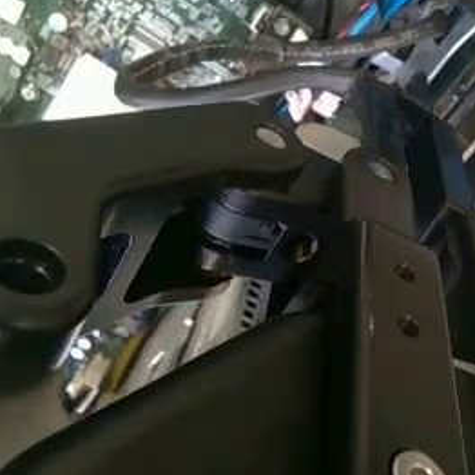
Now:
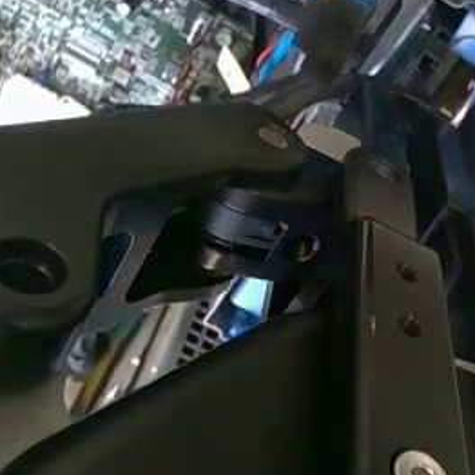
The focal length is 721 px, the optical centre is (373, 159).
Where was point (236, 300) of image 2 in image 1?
hidden
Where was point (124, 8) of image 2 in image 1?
out of view
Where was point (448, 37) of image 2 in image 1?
out of view
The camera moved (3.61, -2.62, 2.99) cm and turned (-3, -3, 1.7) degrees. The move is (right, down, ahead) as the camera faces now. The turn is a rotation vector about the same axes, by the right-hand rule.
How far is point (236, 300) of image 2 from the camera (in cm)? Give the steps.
Same point in image 1: hidden, so can't triangulate
Estimated depth: about 18.5 cm
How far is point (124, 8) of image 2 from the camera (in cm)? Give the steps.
Same point in image 1: out of view, so can't triangulate
Estimated depth: about 28.8 cm
